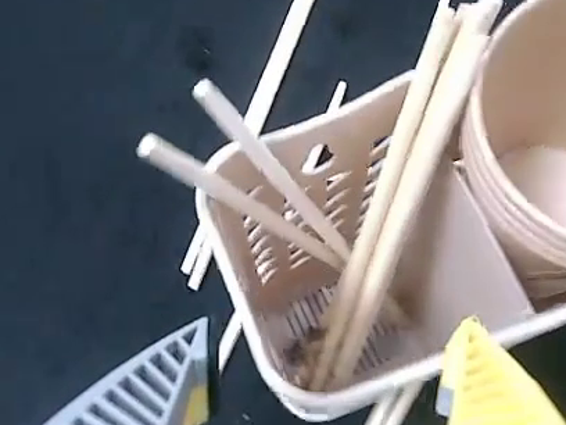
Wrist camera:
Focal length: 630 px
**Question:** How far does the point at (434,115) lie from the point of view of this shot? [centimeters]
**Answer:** Around 18.1 centimeters.

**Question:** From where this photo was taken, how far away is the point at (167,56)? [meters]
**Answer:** Around 0.382 meters.

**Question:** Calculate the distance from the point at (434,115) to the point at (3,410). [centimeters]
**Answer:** Around 25.3 centimeters.

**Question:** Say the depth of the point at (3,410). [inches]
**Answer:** Around 12.0 inches.

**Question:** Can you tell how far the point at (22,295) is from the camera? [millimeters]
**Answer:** Around 327 millimeters.

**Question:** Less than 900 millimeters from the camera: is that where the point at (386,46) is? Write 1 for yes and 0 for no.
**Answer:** 1

